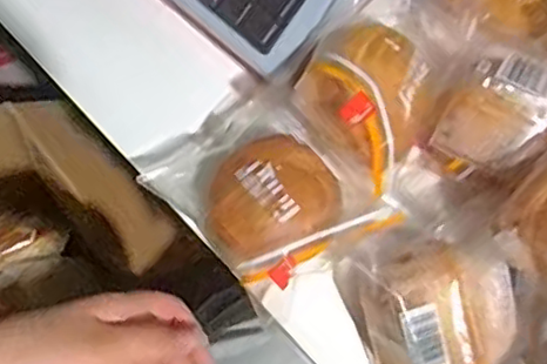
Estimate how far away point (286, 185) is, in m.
0.413
